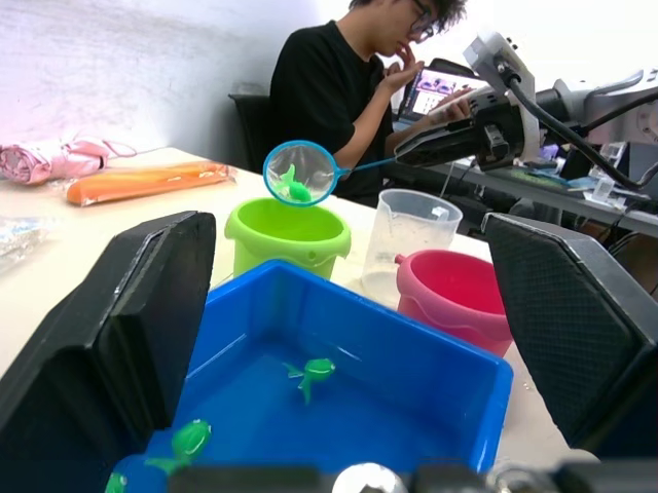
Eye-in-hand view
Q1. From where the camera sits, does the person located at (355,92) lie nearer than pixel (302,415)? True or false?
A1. false

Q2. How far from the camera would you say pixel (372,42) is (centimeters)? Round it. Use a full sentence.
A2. The z-distance from the camera to pixel (372,42) is 102 cm.

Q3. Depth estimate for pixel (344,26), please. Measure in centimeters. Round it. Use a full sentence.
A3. The range from the camera to pixel (344,26) is 101 cm.

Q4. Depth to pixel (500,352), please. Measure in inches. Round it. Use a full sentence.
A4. From the lens, pixel (500,352) is about 12 in away.

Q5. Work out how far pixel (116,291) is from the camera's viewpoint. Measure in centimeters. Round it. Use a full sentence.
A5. The camera is separated from pixel (116,291) by 6 cm.

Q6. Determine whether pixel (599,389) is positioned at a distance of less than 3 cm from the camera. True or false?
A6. false

